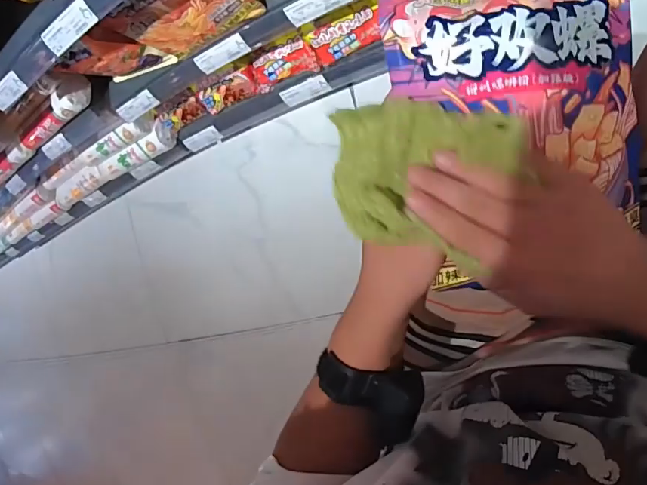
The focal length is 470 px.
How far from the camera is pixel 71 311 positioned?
5.043 ft

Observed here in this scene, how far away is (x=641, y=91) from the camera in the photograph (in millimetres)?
324

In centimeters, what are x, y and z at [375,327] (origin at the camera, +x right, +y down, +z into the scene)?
(3.9, 6.5, 34.9)

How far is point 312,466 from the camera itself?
366mm

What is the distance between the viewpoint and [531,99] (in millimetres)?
269

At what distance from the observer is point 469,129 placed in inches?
10.70

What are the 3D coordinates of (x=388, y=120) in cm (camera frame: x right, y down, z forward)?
(4.2, -8.1, 30.0)

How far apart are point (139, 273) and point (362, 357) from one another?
3.832 ft

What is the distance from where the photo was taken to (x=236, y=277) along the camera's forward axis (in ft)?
3.766

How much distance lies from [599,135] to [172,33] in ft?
1.895

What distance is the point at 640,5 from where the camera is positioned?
0.649 meters

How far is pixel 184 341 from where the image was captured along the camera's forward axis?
130.6 centimetres

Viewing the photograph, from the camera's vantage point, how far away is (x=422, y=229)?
30.5 centimetres

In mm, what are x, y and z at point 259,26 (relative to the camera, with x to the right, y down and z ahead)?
(-109, -317, 640)
